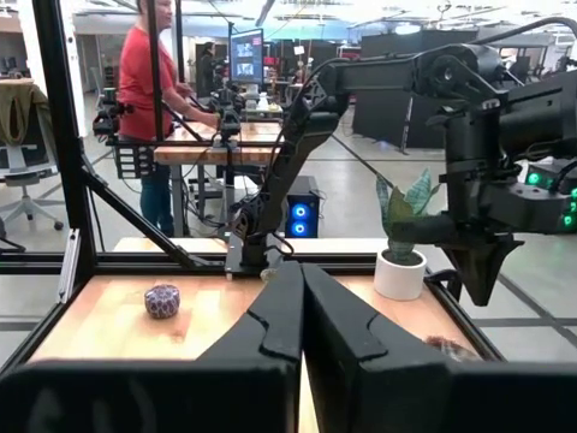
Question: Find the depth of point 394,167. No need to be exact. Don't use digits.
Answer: Four hundred eighty-eight centimetres.

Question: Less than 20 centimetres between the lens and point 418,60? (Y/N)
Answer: N.

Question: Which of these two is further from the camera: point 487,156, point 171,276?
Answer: Point 171,276.

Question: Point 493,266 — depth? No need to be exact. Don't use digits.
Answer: Forty-three centimetres.

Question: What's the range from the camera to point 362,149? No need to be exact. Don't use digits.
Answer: Five hundred seventy-three centimetres.

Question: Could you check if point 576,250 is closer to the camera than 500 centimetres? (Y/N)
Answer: Y.

